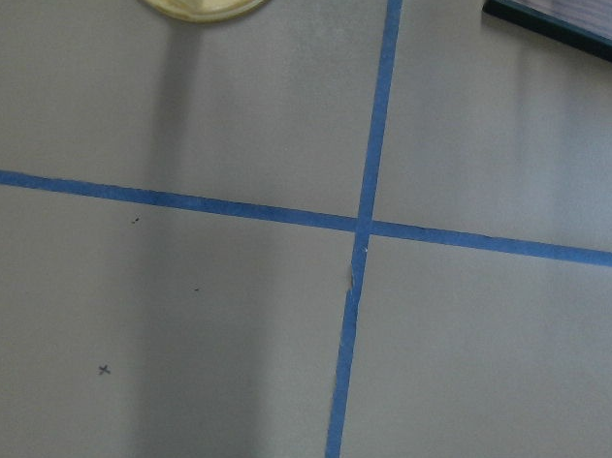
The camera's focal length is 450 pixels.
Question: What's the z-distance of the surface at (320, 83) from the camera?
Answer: 320 mm

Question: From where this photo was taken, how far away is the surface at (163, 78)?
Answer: 319 mm

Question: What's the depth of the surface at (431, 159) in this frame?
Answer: 320 mm

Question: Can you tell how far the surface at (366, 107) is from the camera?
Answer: 320 mm

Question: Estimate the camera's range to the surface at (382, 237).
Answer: 319 mm

